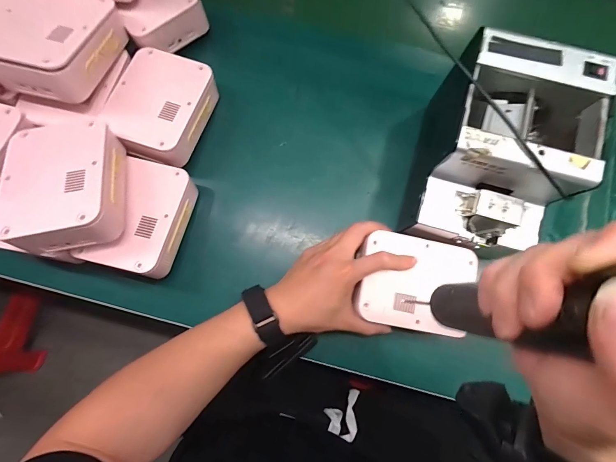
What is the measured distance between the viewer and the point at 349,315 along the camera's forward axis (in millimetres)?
346

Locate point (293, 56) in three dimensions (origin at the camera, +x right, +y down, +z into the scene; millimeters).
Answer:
(-23, -279, 522)

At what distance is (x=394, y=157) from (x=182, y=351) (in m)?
0.337

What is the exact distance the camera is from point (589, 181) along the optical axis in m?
0.275

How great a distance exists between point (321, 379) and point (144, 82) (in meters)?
0.452

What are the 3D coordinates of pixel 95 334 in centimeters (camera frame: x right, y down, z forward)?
(-76.2, 37.1, 117.5)

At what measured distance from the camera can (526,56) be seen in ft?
0.950

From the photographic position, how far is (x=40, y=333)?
100.0 cm

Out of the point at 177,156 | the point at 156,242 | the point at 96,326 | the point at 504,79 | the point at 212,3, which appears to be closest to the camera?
the point at 504,79

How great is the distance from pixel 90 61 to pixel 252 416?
458mm

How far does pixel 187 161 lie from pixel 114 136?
0.082 meters

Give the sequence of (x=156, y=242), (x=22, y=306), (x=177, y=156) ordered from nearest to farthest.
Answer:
(x=156, y=242), (x=177, y=156), (x=22, y=306)

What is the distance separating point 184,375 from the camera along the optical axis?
0.325 m

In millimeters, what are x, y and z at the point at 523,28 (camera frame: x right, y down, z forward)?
(482, -453, 732)

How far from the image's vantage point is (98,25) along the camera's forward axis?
1.175ft

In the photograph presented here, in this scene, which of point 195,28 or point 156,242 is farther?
point 195,28

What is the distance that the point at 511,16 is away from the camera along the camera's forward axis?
2.410 feet

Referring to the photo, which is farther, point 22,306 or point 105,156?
point 22,306

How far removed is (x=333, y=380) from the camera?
47.3cm

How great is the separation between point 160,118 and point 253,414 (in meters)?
0.385

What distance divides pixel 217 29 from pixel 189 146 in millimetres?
180

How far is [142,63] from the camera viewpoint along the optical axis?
0.398 metres

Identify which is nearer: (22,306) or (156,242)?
(156,242)
